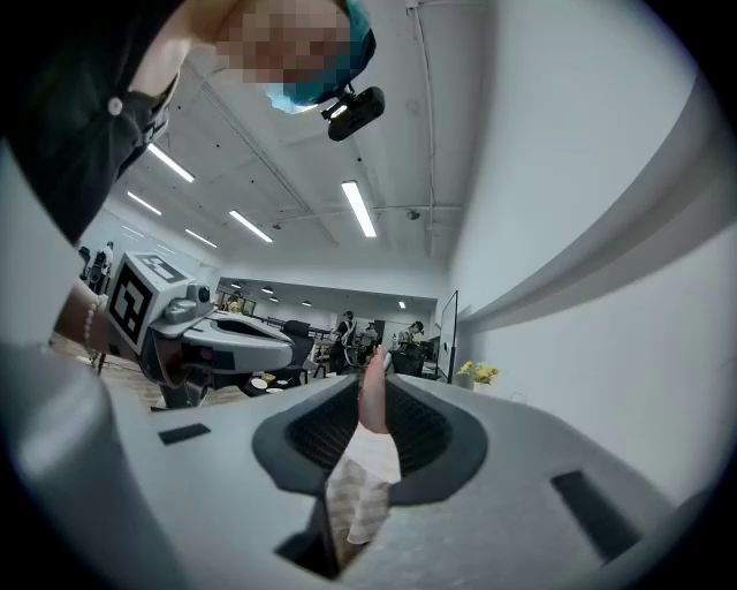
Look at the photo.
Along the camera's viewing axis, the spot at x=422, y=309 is 5.2 m out.
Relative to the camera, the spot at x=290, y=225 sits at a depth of 4.0 m.
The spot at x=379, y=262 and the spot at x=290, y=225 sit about 2.4 m from each other.
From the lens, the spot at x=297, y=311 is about 5.7 m away.
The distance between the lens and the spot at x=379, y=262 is 4.0 m.
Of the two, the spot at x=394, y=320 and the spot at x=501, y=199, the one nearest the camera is the spot at x=501, y=199.
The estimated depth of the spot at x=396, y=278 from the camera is 3.8 m.
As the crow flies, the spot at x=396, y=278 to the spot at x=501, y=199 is 2.9 m.
